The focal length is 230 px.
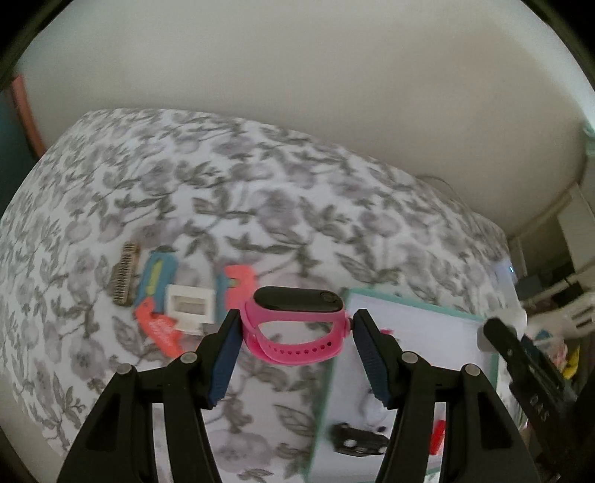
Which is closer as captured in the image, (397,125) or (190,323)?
(190,323)

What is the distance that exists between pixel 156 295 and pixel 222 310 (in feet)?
0.25

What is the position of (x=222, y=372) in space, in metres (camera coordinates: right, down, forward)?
(-0.028, 0.045, 0.076)

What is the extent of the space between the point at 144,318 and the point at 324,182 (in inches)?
12.07

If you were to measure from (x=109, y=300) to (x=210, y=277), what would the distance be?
0.456ft

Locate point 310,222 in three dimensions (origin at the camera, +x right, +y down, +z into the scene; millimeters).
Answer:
(19, -43, 301)

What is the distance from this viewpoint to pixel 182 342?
209 millimetres

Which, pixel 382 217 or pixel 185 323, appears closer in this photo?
pixel 185 323

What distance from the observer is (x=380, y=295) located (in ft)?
0.81

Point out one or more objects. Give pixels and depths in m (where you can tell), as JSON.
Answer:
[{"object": "floral bedspread", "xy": [223, 186], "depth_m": 0.304}, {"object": "pink fitness band", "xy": [298, 323]}]

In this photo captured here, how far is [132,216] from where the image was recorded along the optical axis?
260 mm

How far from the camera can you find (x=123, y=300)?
200 mm

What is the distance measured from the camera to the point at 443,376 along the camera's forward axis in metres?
0.06

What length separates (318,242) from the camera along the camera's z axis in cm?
29.2

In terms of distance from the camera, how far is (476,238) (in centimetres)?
36.8

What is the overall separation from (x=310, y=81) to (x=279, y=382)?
0.46 metres

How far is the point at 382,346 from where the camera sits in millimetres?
80

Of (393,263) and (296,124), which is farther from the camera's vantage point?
(296,124)
